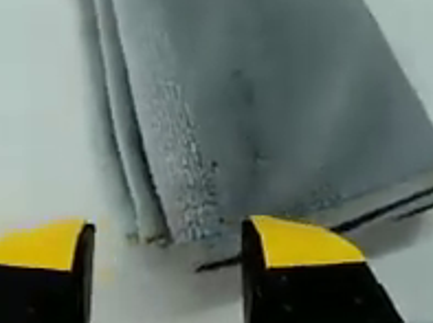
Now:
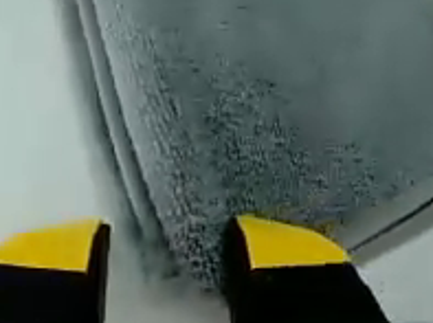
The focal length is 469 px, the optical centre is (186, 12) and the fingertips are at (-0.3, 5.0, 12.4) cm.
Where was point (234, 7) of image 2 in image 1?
[232, 47]
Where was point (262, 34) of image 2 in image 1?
[253, 71]
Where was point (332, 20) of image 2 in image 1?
[302, 66]
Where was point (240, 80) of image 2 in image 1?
[233, 107]
